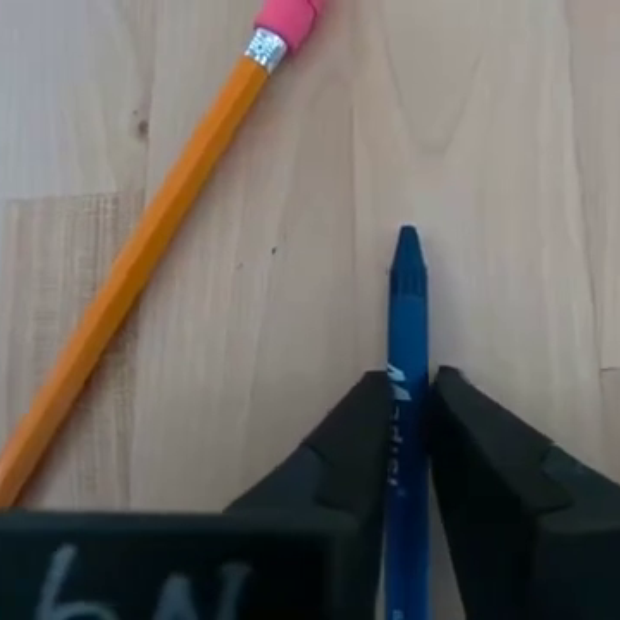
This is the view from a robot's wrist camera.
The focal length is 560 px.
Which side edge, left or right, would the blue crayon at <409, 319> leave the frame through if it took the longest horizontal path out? left
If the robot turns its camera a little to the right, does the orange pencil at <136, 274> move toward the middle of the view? no
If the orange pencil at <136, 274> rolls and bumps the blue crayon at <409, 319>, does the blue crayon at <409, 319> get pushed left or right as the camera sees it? right
